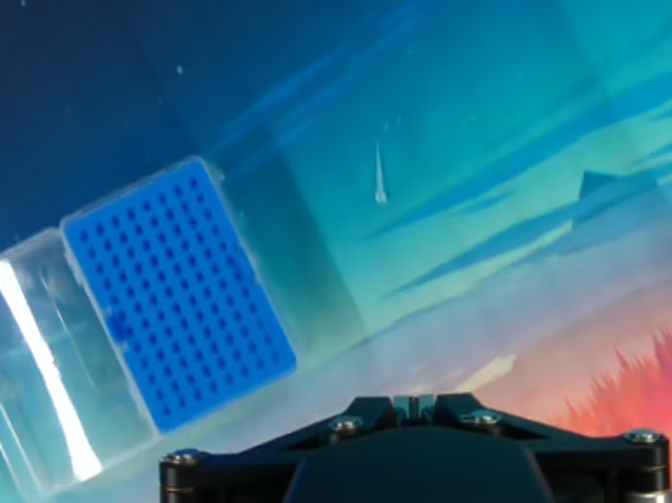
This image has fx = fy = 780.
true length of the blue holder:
12.4 cm
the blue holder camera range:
41.3 cm
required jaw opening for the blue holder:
8.4 cm
